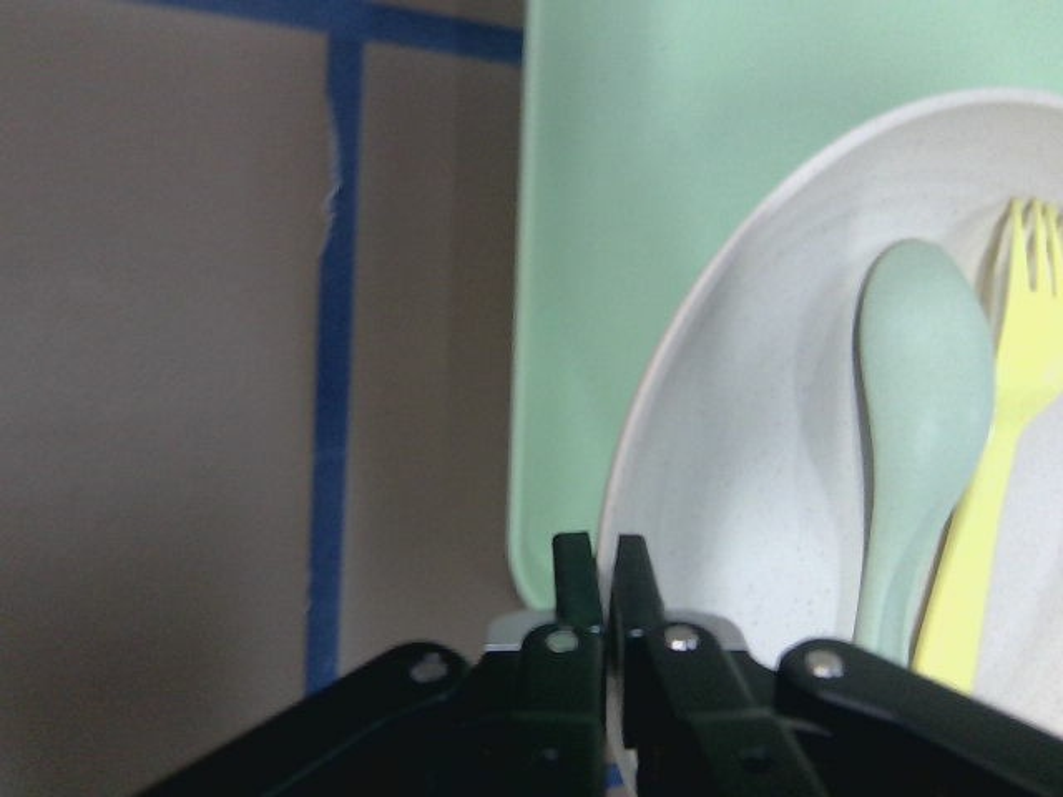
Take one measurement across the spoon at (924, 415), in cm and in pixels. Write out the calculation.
Physical size: about 9.1 cm
Edge pixels: (923, 597), (925, 243)
Size in pixels = sqrt((925 - 923)^2 + (597 - 243)^2) = 354 px
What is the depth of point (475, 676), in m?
0.106
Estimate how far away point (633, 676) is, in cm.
11.9
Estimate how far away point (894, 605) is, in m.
0.196
